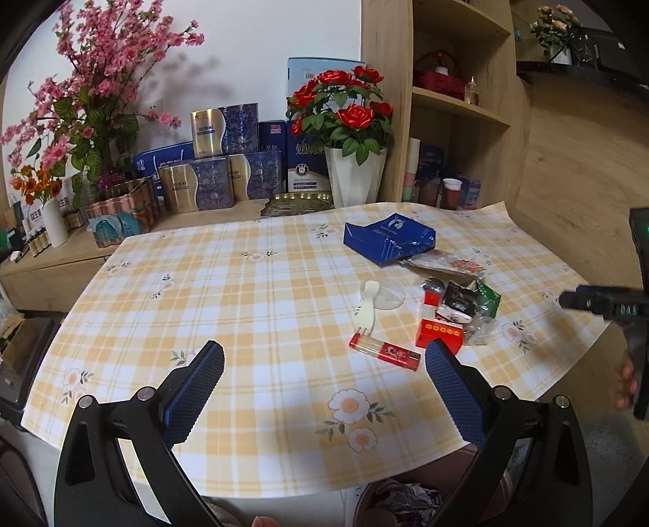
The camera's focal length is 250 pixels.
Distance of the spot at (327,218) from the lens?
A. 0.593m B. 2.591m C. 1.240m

A. 0.593m

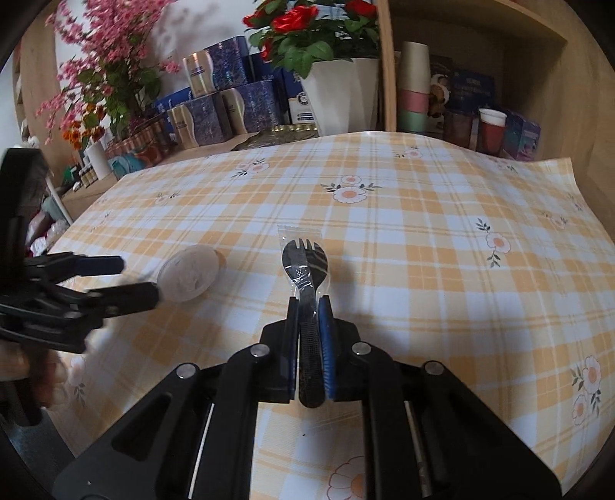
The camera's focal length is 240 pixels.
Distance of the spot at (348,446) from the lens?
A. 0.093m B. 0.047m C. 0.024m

A. 0.093m

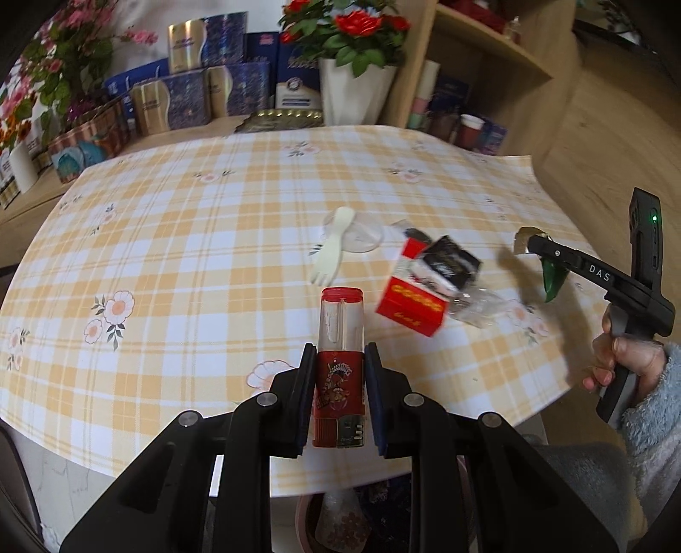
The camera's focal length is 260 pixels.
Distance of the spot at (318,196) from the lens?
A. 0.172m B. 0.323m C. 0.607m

B. 0.323m

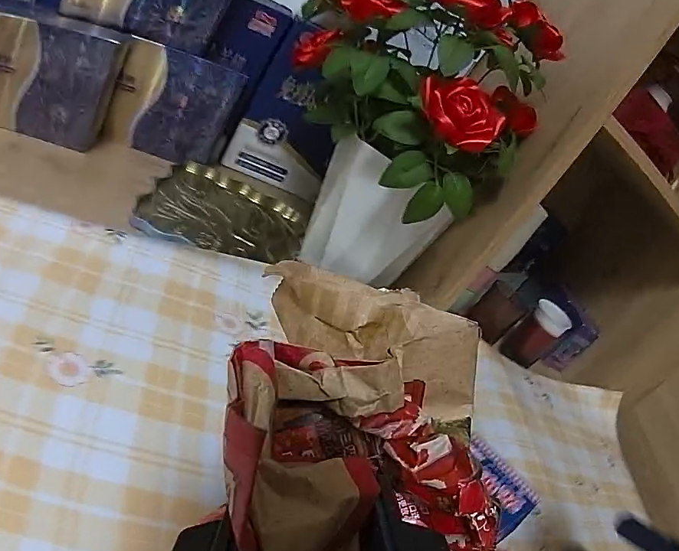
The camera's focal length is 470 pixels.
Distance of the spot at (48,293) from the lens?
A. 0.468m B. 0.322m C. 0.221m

B. 0.322m

